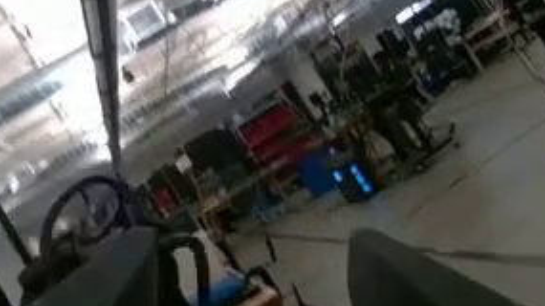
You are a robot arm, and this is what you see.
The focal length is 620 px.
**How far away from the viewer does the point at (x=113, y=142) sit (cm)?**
533.8 cm

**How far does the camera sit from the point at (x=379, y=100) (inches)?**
236.4 in

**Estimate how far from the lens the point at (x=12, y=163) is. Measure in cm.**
502.8 cm

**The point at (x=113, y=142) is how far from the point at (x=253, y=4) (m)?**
1.749 m

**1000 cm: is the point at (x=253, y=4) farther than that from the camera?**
no

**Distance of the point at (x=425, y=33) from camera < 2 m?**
no

